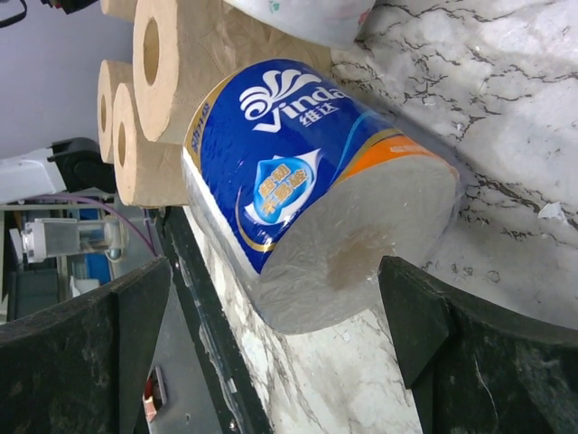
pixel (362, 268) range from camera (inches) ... 6.2
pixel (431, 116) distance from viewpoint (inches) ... 7.2
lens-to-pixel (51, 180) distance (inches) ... 20.5
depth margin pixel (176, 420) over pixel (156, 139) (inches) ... 15.0
